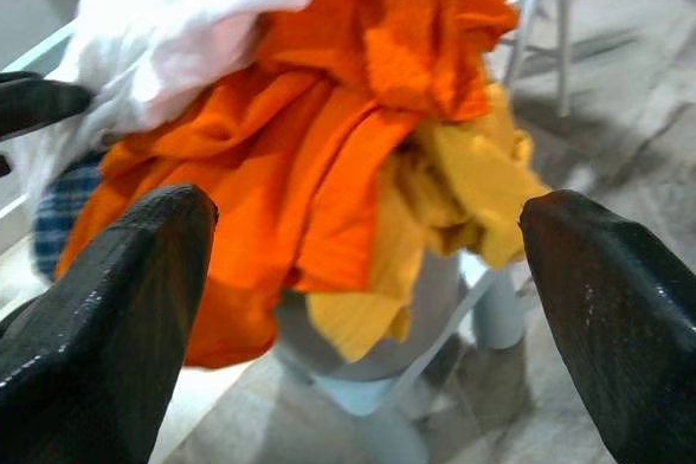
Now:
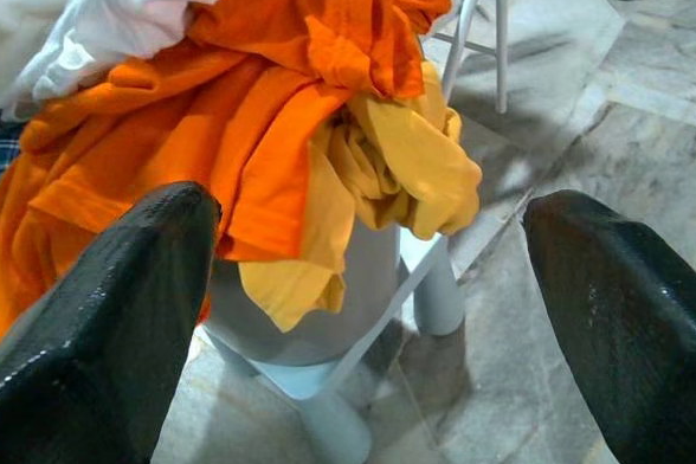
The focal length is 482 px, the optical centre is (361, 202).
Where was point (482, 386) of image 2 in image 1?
[544, 404]
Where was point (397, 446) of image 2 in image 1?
[455, 462]
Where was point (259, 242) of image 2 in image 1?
[328, 274]
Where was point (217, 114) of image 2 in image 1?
[284, 143]
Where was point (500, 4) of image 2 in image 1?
[563, 2]
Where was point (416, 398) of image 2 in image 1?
[474, 413]
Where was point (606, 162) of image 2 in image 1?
[679, 168]
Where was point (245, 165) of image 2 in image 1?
[314, 197]
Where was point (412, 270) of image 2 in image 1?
[471, 287]
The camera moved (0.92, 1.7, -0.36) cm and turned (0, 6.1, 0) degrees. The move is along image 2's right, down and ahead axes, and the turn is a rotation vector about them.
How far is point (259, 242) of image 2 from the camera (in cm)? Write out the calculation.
Match in image 1: (328, 274)
Lens distortion: small
Without the rotation = (328, 274) rotated by (0, -6.1, 0) degrees = (276, 275)
Shift in y = 275 - 242 = 33 px
Pixels from centre = 275 - 202 = 73 px
Depth = (focal length * move down - pixels from centre * move ahead) / shift = (482 * 1.7 - 73 * (-0.36)) / 33 = (819.4 - (-26.28)) / 33 = 845.68 / 33 = 25.6 cm
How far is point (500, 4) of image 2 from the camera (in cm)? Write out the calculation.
Match in image 1: (563, 2)
Lens distortion: small
Without the rotation = (563, 2) rotated by (0, -6.1, 0) degrees = (505, 9)
Shift in x = 505 - 500 = 5 px, too small to triangulate
Depth ~ 87.4 cm
